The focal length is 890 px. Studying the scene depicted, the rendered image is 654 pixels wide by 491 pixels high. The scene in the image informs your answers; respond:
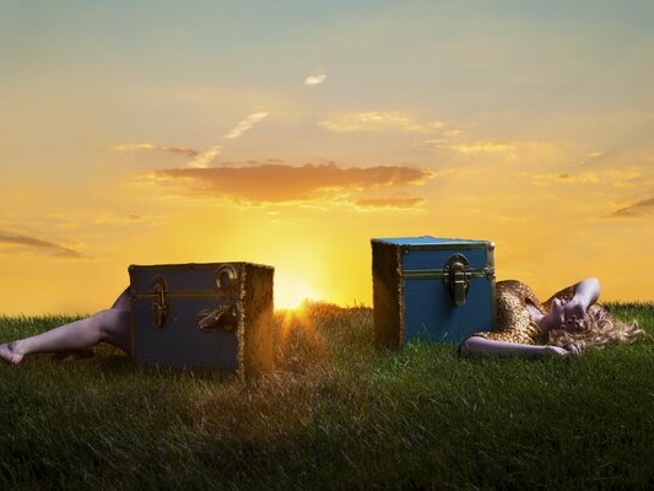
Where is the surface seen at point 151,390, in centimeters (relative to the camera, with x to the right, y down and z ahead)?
(-127, 105, 641)

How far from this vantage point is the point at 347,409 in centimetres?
548

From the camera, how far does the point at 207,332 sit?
701cm

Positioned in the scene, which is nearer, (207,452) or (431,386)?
(207,452)

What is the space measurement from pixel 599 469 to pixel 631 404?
4.08ft

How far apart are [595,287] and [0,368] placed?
5.60m

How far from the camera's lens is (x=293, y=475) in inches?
172

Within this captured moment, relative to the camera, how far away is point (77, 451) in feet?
16.5

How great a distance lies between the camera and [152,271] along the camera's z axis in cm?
752

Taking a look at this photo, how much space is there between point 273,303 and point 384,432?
2740 mm

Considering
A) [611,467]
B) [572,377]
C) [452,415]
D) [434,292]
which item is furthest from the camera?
[434,292]

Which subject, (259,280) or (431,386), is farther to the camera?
(259,280)

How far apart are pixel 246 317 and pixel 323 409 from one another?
5.19 feet

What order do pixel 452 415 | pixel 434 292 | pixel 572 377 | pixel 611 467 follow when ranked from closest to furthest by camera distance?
pixel 611 467, pixel 452 415, pixel 572 377, pixel 434 292

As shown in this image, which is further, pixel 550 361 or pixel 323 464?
pixel 550 361

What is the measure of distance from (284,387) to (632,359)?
2.90 metres

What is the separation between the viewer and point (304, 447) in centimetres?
476

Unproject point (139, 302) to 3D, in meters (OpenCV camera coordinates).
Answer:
(-1.64, 0.50, 7.72)

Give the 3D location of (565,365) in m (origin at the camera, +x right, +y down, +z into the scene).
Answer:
(1.84, 0.92, 6.86)

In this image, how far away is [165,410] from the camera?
5804 mm

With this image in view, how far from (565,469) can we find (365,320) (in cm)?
614

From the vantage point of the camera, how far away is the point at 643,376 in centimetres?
628

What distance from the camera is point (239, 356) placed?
6.79m
